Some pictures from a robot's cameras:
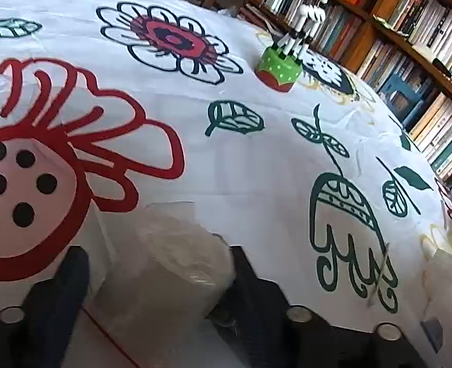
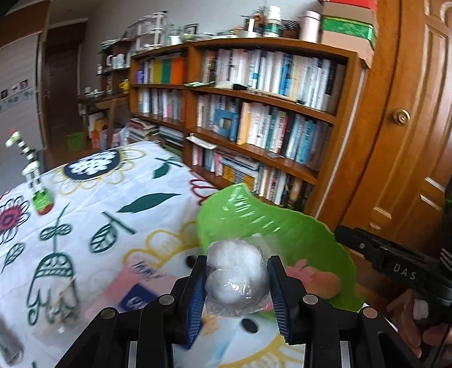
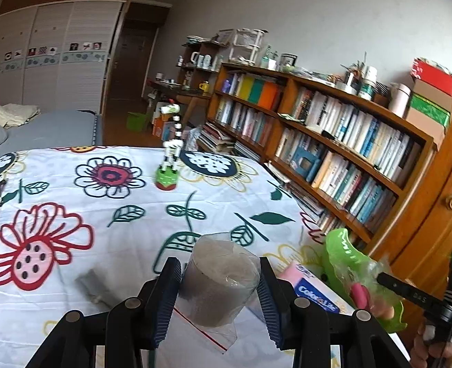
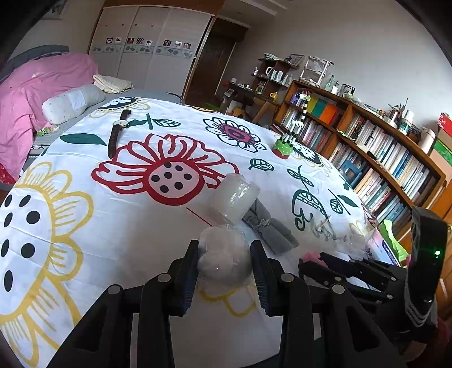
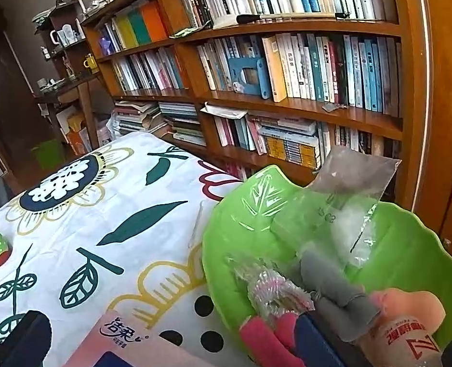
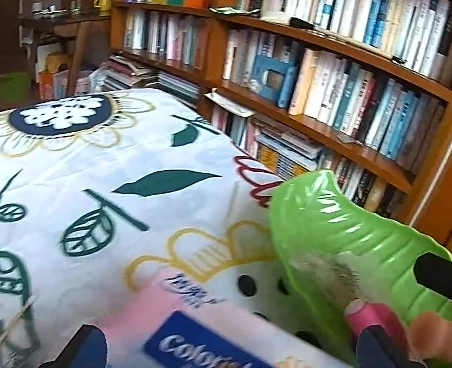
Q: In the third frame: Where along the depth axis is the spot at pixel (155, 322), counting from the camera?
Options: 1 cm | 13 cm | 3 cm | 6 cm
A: 6 cm
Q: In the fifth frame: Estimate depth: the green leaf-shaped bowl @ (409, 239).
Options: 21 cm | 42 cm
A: 21 cm
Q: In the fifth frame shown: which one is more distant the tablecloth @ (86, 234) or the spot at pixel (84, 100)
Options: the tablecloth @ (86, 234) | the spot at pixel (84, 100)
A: the spot at pixel (84, 100)
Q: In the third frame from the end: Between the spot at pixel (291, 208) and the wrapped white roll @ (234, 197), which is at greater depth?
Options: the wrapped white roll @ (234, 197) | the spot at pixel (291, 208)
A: the spot at pixel (291, 208)
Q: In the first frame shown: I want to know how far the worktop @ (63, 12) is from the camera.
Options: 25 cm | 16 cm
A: 25 cm
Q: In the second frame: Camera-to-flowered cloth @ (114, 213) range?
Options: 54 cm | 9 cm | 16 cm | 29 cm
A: 29 cm
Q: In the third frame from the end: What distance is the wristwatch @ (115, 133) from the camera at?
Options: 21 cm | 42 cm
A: 21 cm
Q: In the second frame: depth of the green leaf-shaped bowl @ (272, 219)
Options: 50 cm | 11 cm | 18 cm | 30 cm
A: 30 cm
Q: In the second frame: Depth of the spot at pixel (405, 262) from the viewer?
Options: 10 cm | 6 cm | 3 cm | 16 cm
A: 10 cm
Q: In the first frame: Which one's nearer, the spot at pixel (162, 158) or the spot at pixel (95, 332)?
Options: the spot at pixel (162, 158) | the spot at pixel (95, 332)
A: the spot at pixel (95, 332)
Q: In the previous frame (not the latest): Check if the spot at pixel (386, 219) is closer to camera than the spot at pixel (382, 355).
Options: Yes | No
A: No
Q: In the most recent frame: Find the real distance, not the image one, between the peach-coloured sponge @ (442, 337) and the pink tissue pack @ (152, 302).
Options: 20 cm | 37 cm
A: 20 cm
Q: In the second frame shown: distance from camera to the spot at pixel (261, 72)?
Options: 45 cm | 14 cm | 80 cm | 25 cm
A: 80 cm
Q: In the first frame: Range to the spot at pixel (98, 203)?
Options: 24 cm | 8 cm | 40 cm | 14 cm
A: 14 cm
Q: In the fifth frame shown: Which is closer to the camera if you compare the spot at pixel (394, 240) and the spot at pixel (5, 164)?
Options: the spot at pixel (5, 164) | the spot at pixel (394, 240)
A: the spot at pixel (394, 240)
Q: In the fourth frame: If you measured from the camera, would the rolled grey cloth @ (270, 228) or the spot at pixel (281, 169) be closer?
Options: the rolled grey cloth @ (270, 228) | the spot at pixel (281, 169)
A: the rolled grey cloth @ (270, 228)
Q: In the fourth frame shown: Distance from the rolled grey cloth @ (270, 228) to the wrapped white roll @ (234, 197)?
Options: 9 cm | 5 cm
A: 5 cm
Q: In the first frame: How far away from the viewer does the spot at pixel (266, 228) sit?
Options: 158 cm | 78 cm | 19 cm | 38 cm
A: 19 cm
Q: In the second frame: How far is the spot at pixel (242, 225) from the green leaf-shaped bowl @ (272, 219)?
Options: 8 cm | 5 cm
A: 5 cm
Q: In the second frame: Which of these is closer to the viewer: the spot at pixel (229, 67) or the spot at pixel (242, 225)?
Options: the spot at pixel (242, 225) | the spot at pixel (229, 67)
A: the spot at pixel (242, 225)
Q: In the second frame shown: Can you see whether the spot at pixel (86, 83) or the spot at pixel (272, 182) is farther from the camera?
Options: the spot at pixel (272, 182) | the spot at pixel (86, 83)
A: the spot at pixel (86, 83)
